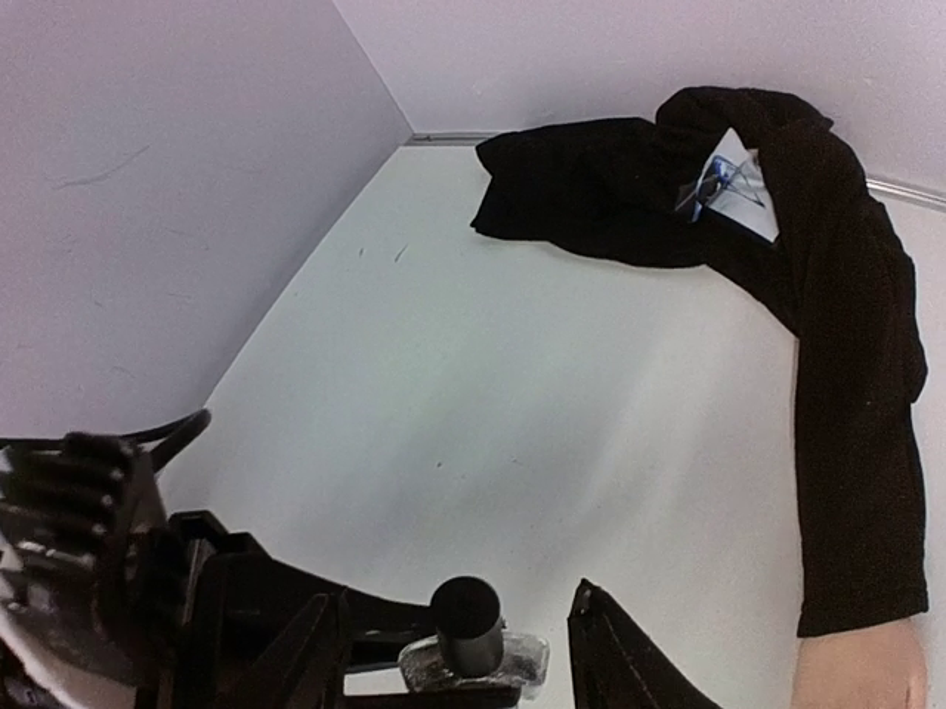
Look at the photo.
Query: what in-plane offset gets the end effector aligned with the bottle at <470, 653> in the wrist cam view
I need it in cm. Answer in JSON. Use signs: + is right and up.
Result: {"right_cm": 0.0, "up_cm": -1.7}
Query: Please say distance from gripper finger tip until the black cap at <464, 604>. I need it in cm. Answer in JSON.
Result: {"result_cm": 0.4}
